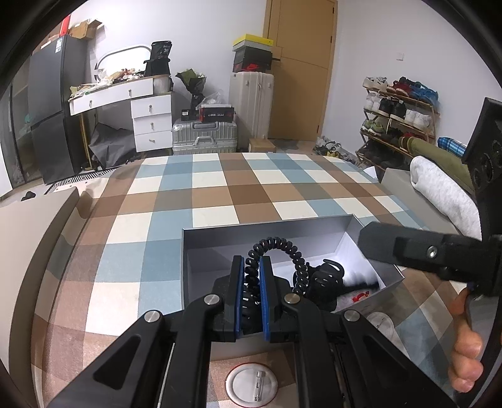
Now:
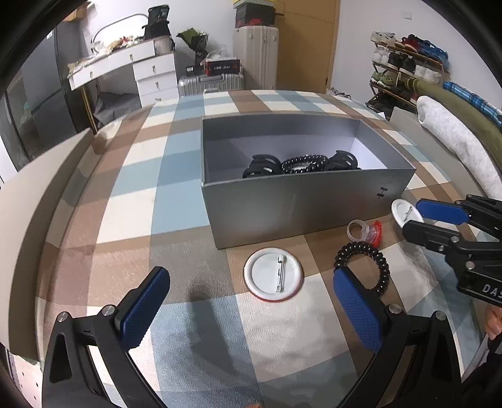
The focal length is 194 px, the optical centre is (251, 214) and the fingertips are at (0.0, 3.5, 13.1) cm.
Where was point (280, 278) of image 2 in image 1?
[258, 390]
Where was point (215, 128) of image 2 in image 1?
[196, 237]
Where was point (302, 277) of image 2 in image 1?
[278, 388]
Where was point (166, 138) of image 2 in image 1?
[150, 214]
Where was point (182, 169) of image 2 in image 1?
[164, 263]
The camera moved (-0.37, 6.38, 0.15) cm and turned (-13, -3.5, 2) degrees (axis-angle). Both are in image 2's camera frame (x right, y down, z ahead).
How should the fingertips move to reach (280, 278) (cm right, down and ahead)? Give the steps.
Match in image 1: (258, 390)
Lens distortion: too large to triangulate
Depth by eye ~ 12.8 cm
Right of the camera ~ 2.0 cm
Down from the camera ~ 4.4 cm
From the fingertips = (right, down, depth) - fingertips = (2.0, 4.4, 12.8) - (0.0, 3.5, 13.1) = (2.0, 0.9, -0.3) cm
Is that point where the fingertips would close? maybe
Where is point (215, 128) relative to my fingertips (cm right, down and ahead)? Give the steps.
Match in image 1: (196, 237)
Lens distortion: too large to triangulate
Depth by eye ~ 16.4 cm
Right of the camera ~ -3.3 cm
Down from the camera ~ -7.9 cm
From the fingertips = (right, down, depth) - fingertips = (-3.3, -7.9, 16.4) - (0.0, 3.5, 13.1) = (-3.3, -11.4, 3.3) cm
Is that point where the fingertips would close? no
